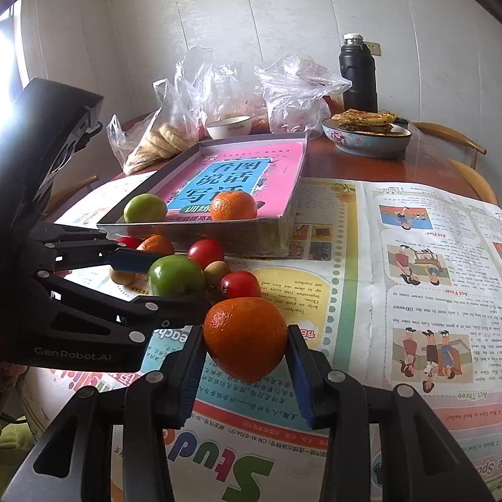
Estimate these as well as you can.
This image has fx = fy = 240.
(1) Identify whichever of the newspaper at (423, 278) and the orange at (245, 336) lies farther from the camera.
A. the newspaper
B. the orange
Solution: A
